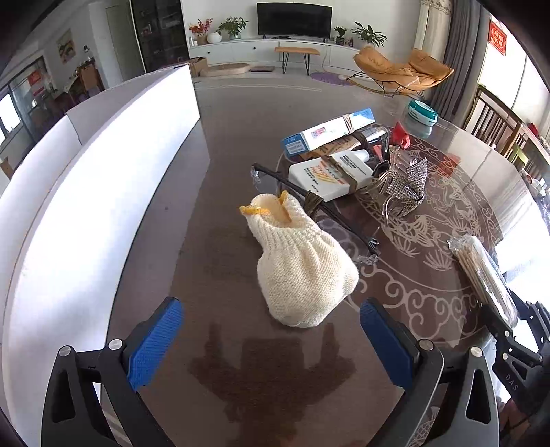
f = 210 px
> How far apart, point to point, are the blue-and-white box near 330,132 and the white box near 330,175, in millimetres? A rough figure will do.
About 56 mm
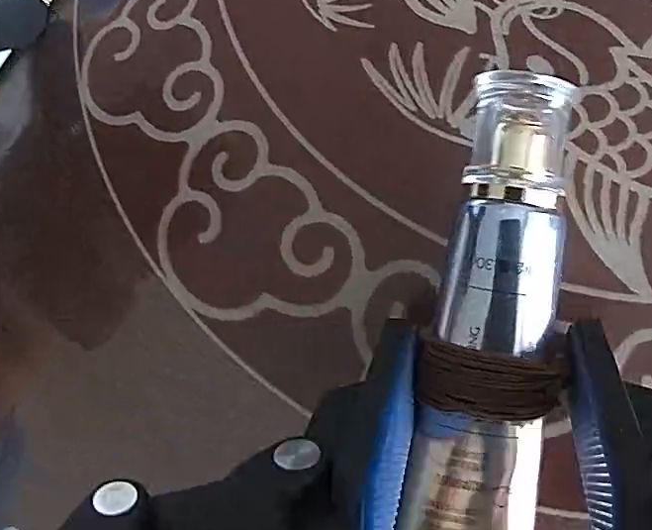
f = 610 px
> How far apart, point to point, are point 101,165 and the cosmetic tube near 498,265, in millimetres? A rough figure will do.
About 115 mm
